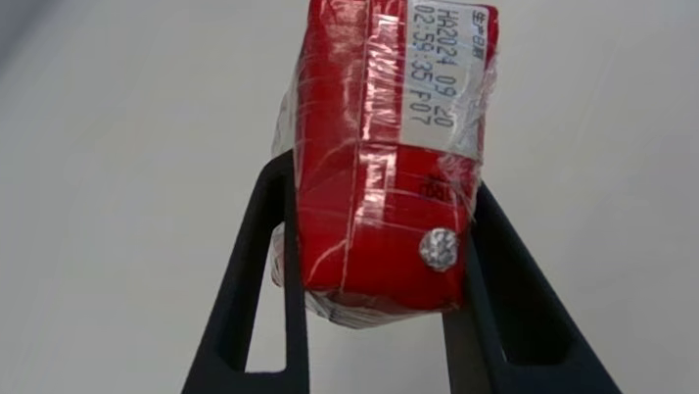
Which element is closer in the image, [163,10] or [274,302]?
[274,302]

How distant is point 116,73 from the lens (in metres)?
0.365

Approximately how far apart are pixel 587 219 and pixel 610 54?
97 millimetres

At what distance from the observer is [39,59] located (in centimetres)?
37.3

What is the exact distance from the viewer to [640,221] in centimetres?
31.3

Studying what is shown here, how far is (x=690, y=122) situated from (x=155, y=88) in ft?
0.950

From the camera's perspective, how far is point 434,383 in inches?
11.49

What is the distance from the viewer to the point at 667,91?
0.337m

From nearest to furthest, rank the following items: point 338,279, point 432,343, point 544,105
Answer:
point 338,279
point 432,343
point 544,105

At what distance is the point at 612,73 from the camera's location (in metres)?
0.343

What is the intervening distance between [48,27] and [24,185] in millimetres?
105

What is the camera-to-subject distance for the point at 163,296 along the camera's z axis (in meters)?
0.315

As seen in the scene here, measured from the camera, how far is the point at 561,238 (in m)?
0.313

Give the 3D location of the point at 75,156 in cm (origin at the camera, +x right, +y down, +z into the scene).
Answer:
(-15.4, -2.3, 34.7)

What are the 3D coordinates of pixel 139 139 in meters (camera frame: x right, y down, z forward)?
(-0.118, -0.032, 0.348)

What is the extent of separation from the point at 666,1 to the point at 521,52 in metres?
0.087

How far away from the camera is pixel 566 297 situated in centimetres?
30.2

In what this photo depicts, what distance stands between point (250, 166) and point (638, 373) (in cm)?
21.3

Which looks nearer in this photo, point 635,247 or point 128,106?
point 635,247

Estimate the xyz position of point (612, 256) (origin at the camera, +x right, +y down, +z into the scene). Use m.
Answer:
(0.126, 0.029, 0.308)

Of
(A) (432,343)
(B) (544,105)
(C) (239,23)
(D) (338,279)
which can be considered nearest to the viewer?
(D) (338,279)

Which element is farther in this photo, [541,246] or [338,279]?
[541,246]

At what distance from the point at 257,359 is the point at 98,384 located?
0.260 feet
